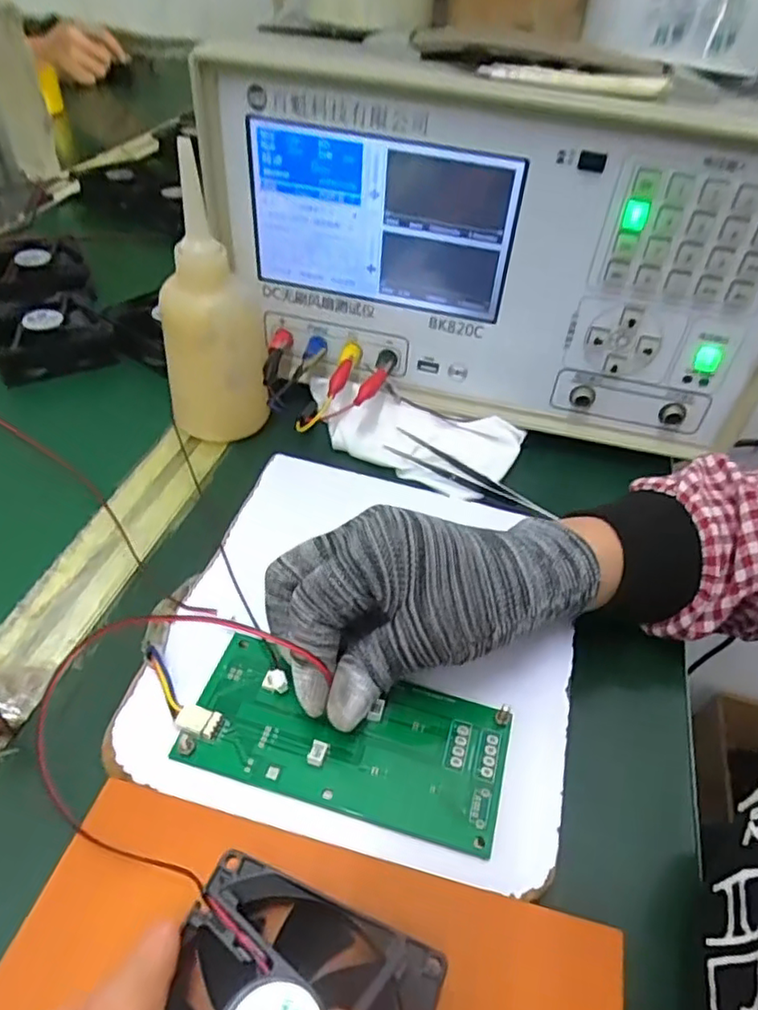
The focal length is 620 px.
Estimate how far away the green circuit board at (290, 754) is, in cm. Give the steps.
Opposite edges: (200, 693), (500, 787)
Physical size: about 13.5 cm
Apparent size = sqrt((500 - 200)^2 + (787 - 693)^2) = 314 px
Distance = focal length * physical size / apparent size = 620 * 13.5 / 314 = 26.7 cm
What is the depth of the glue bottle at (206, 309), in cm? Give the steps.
Opposite edges: (187, 137), (229, 443)
Physical size: about 19.0 cm
Apparent size = sqrt((229 - 187)^2 + (443 - 137)^2) = 309 px
Distance = focal length * physical size / apparent size = 620 * 19.0 / 309 = 38.1 cm
